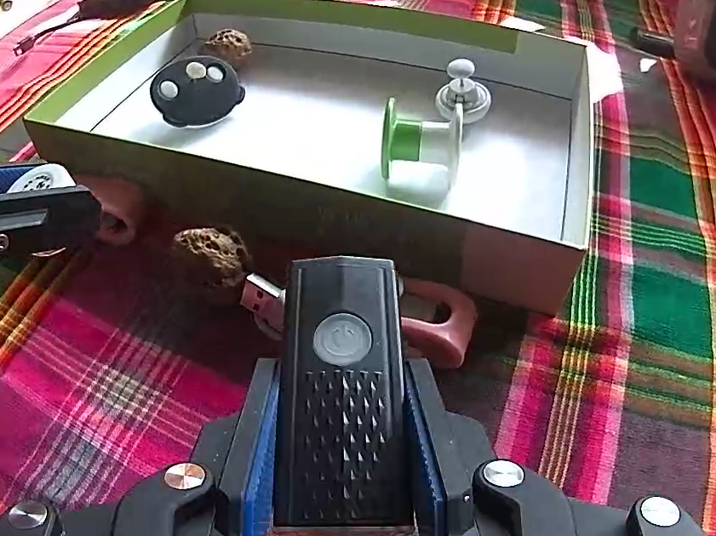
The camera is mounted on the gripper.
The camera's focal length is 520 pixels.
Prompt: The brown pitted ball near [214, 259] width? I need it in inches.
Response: roughly 1.0 inches

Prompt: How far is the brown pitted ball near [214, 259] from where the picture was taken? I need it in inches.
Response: Depth: 6.5 inches.

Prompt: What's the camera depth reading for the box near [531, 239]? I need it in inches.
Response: It's about 5.8 inches away.

